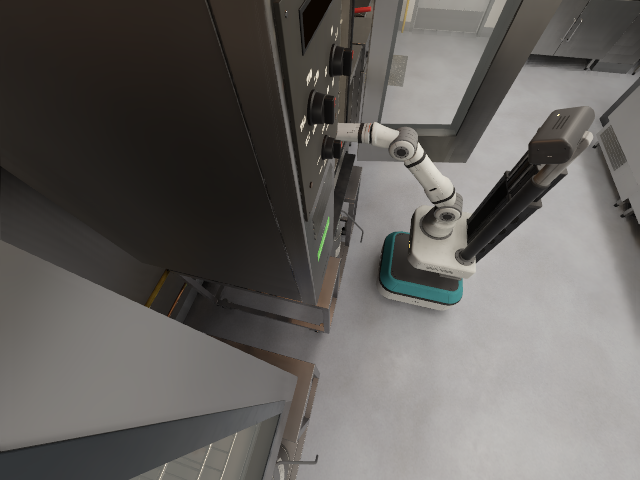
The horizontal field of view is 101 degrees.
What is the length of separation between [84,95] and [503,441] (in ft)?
6.920

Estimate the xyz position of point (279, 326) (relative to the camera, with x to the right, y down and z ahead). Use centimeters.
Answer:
(-27.0, 57.6, 174.8)

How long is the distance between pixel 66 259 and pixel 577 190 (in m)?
3.410

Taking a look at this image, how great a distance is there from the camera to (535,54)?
3.316m

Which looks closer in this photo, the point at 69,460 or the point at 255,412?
the point at 69,460

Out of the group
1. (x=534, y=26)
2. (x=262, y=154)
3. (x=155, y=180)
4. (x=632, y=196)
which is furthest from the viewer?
(x=632, y=196)

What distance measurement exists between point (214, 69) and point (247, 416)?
1.513ft

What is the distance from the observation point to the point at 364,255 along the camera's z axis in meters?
1.989

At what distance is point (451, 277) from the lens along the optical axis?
5.207ft

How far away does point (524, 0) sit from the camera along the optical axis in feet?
2.596

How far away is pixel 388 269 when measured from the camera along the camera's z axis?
1.639m

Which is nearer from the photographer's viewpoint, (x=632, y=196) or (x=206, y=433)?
(x=206, y=433)

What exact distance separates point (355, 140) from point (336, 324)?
1.194 meters

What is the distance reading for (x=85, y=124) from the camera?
0.420m

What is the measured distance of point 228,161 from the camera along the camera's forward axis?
40.9 cm

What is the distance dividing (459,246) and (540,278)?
3.519 feet

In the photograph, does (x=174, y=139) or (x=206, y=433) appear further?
(x=174, y=139)

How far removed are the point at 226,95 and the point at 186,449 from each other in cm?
36.2

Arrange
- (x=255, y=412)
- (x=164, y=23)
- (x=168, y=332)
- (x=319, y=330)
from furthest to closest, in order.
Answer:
1. (x=319, y=330)
2. (x=255, y=412)
3. (x=164, y=23)
4. (x=168, y=332)

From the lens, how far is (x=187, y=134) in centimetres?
38.1

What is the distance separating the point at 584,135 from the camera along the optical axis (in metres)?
0.654

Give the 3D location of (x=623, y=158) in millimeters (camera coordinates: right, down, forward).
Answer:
(2419, -650, 2093)

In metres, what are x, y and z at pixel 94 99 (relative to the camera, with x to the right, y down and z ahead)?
(-0.316, -0.197, 0.368)
